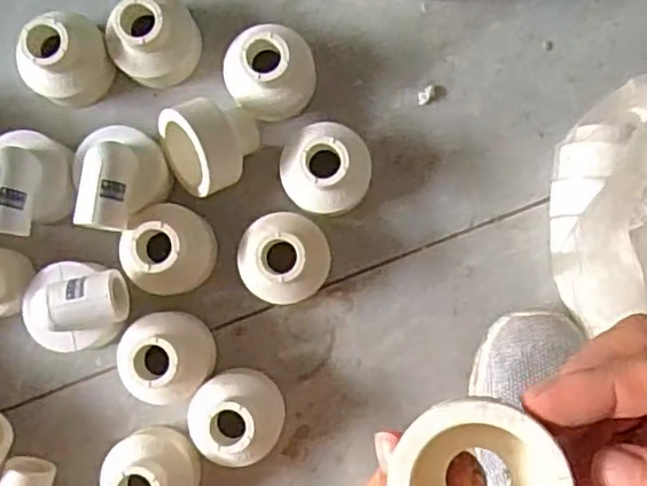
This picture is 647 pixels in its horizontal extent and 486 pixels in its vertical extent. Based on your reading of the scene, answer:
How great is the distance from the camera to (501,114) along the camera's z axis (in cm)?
51.5

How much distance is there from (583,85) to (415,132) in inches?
5.06

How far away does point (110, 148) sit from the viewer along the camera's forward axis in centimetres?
46.7

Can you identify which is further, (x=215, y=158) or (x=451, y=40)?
(x=451, y=40)

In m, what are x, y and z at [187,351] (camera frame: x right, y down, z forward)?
(-0.093, 0.074, 0.472)

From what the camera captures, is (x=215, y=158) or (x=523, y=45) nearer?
(x=215, y=158)

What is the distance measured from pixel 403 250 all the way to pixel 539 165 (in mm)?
119

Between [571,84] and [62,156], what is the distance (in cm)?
37.6

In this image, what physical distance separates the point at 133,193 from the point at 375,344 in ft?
0.667

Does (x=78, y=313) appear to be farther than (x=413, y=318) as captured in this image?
No

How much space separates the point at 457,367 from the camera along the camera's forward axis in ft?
1.635

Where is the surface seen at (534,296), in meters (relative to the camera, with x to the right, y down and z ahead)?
(0.154, 0.039, 0.507)

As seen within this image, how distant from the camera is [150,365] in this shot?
18.83 inches

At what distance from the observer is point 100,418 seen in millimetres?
509

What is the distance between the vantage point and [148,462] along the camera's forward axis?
0.458m

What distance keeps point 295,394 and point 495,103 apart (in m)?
0.261

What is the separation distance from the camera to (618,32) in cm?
50.6

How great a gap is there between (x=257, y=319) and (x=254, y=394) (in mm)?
59

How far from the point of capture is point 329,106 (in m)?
0.513

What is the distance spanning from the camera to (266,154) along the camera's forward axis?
0.528 metres

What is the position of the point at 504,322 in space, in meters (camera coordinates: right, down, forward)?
(0.124, 0.055, 0.476)
